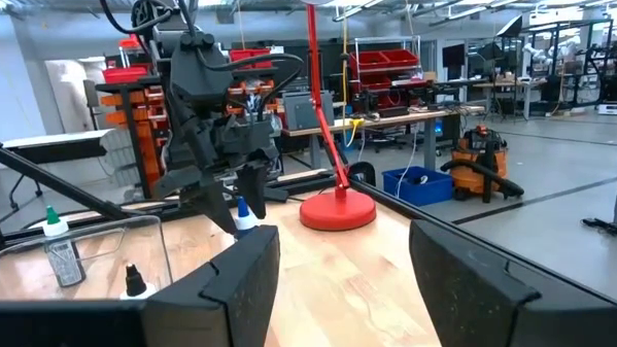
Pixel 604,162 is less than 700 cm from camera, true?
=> Yes
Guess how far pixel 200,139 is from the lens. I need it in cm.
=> Close to 40.5 cm.
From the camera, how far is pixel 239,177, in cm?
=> Maybe 48.1 cm.
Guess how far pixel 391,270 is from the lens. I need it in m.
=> Maybe 0.459 m.
